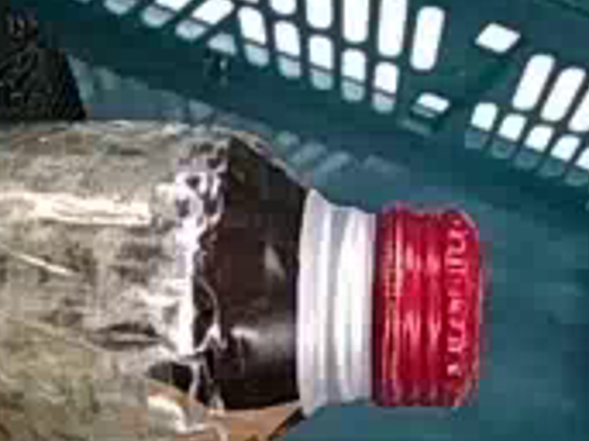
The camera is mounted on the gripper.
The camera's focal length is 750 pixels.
Tell me the distance from the camera to the spot at pixel (5, 163). I need it in cm.
Answer: 14.7 centimetres.
Between the spot at pixel (563, 115) and the spot at pixel (63, 236), which is further from where the shot was taken?
Answer: The spot at pixel (563, 115).
Estimate how far the spot at pixel (563, 115) lies from the bottle at (22, 298) in the physical scene. I need it in cm.
Answer: 22.7 centimetres.
closest to cam between the spot at pixel (511, 428) and the bottle at (22, 298)?
Answer: The bottle at (22, 298).
How far does the spot at pixel (173, 184) lie from the point of view of this shot? I need it in cm.
Answer: 13.5 centimetres.
Check whether the distance from the camera to the spot at pixel (67, 249) is below 30 centimetres.
Answer: Yes.
Camera distance of the spot at pixel (452, 329)? I need it in cm.
Answer: 13.3 centimetres.
